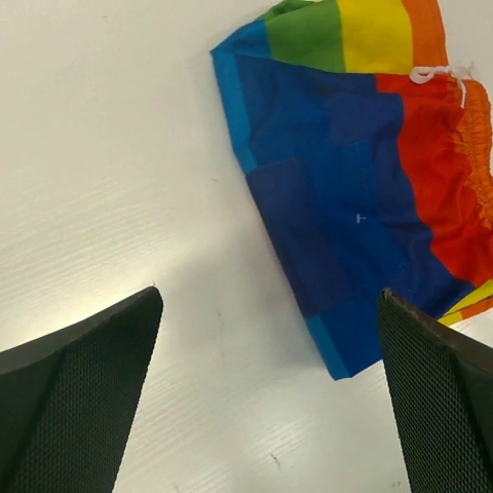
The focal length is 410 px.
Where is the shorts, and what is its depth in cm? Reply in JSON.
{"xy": [365, 185], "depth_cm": 35.9}
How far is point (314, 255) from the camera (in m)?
0.348
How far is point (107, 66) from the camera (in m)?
0.353
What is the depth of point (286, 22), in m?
0.354
